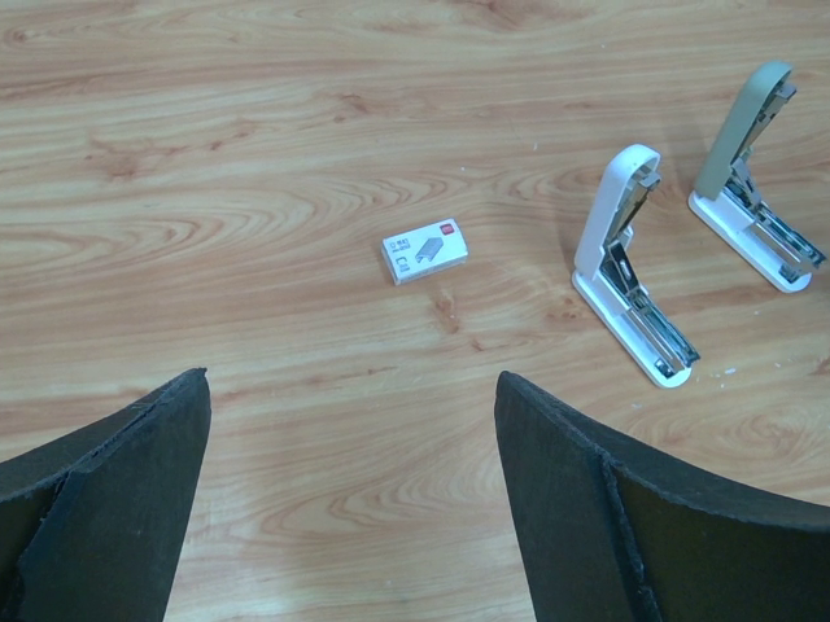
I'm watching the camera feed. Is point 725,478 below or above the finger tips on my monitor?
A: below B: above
A: below
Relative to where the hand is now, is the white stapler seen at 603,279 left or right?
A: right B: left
A: right
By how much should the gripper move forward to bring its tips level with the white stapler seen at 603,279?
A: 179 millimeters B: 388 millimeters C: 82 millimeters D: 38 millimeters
A: 179 millimeters
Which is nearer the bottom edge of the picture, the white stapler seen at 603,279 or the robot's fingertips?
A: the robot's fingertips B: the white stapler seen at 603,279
A: the robot's fingertips
